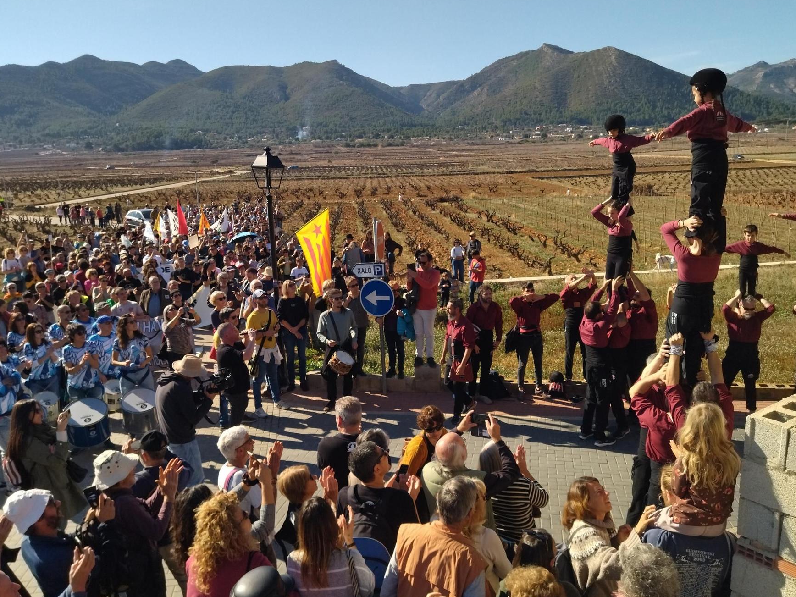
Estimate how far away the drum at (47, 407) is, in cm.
760.5
